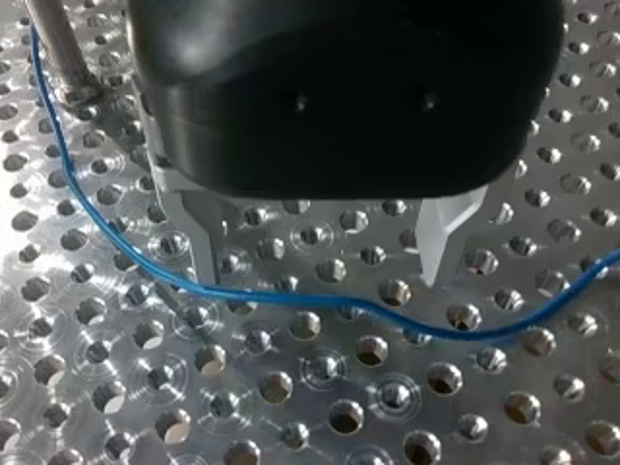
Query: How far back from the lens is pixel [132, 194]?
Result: Estimated at 8 inches.
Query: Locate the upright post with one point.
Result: [57, 47]
